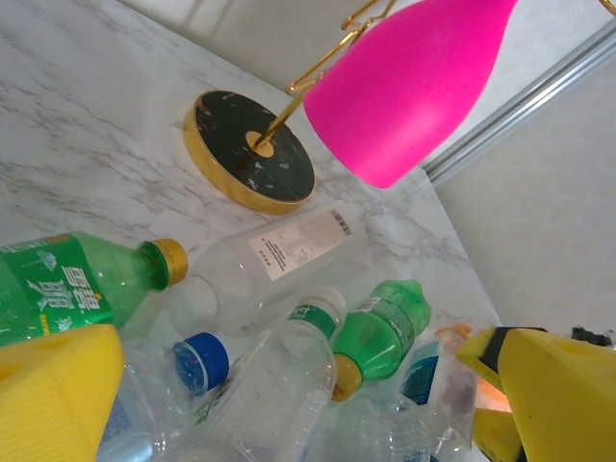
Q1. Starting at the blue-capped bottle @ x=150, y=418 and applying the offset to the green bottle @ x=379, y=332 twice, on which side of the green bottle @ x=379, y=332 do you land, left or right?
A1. right

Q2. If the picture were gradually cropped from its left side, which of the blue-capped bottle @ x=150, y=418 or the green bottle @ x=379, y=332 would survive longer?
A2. the green bottle

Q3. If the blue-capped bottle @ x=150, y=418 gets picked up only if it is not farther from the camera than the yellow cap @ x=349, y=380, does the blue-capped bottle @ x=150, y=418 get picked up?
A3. yes

